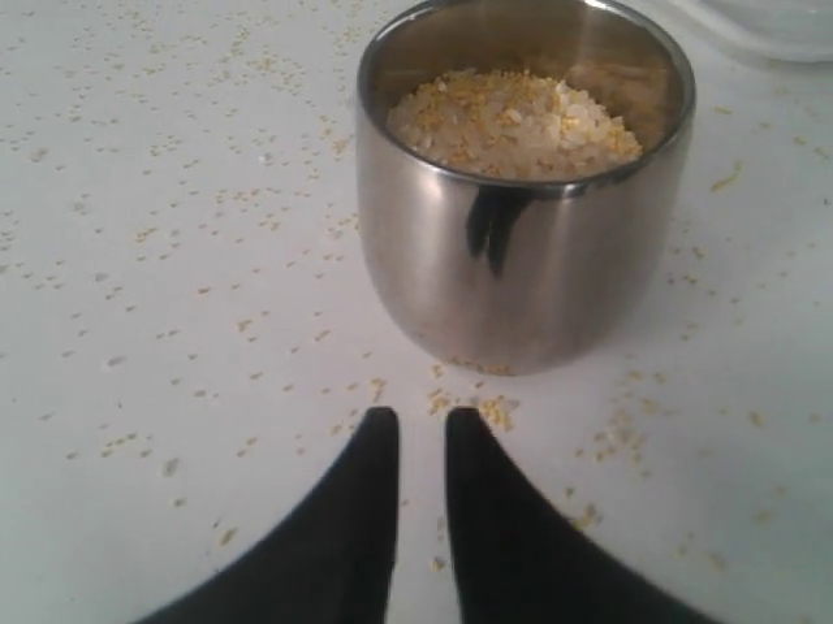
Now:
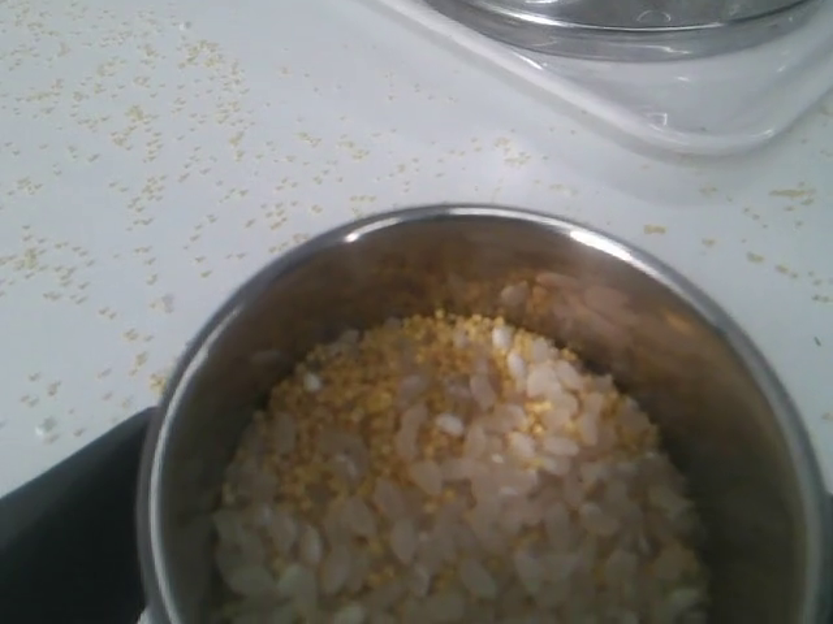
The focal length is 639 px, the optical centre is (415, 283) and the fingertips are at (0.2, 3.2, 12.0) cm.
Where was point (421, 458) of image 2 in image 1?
[493, 123]
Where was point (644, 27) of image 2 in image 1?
out of view
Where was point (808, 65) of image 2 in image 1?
out of view
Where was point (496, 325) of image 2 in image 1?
[559, 83]
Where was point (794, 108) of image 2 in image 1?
out of view
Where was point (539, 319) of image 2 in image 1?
[590, 87]
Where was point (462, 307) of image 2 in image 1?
[542, 72]
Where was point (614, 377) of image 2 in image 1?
[624, 121]
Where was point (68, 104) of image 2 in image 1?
out of view
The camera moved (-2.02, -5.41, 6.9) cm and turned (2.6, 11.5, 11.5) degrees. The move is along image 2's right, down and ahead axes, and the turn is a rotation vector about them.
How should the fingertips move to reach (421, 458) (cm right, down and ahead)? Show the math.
In image 1: (493, 123)
Lens distortion: small
Corrected for the turn = (493, 123) rotated by (-2.6, -11.5, -11.5) degrees = (335, 154)
Parallax in y = 154 − 458 = -304 px
Pixels from centre = 154 − 283 = -129 px
Depth = (focal length × move down − pixels from centre × move ahead) ÷ parallax = (639 × (-5.41) − (-129) × 6.9) ÷ (-304) = (-3456.99 − (-890.1)) ÷ (-304) = -2566.89 ÷ (-304) = 8.4 cm
Right of the camera = (x − centre x) × depth ÷ focal length = (421 − 415) × 8.4 ÷ 639 = 0.1 cm
Down from the camera = (y − centre y) × depth ÷ focal length = (458 − 283) × 8.4 ÷ 639 = 2.3 cm
From the fingertips = (right, down, depth) − fingertips = (0.1, 2.3, 8.4) − (0.2, 3.2, 12.0) = (-0.1, -0.9, -3.6) cm
Between the fingers? no
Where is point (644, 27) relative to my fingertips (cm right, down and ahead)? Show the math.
In image 1: out of view, so can't triangulate
Depth by eye ≈ 23.3 cm
Right of the camera = (x − centre x) × depth ÷ focal length = (644 − 415) × 23.3 ÷ 639 = 8.4 cm
Down from the camera = (y − centre y) × depth ÷ focal length = (27 − 283) × 23.3 ÷ 639 = -9.3 cm
From the fingertips = (right, down, depth) − fingertips = (8.4, -9.3, 23.3) − (0.2, 3.2, 12.0) = (8.2, -12.5, 11.3) cm
Between the fingers? no
